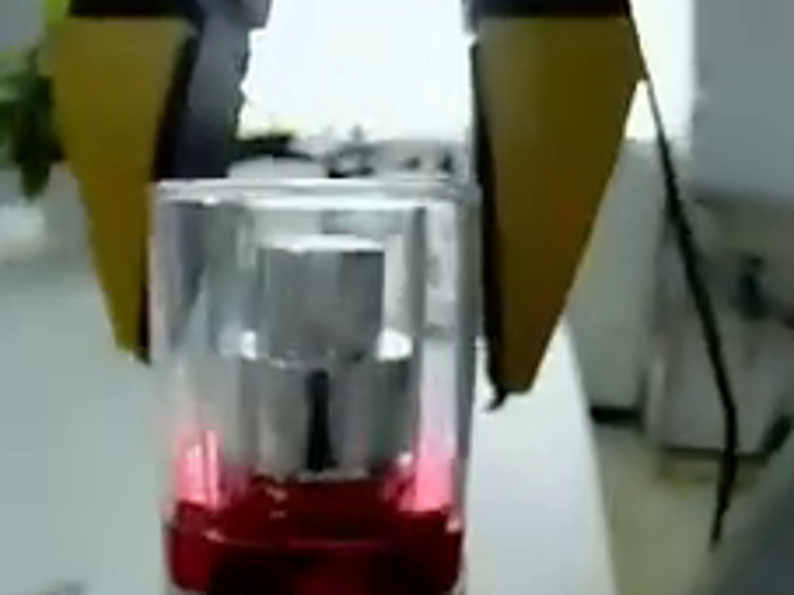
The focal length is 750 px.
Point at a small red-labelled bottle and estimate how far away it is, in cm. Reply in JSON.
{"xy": [313, 302], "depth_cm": 8.0}
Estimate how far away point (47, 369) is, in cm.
52.9
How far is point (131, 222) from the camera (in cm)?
9.7
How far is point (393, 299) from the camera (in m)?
0.082
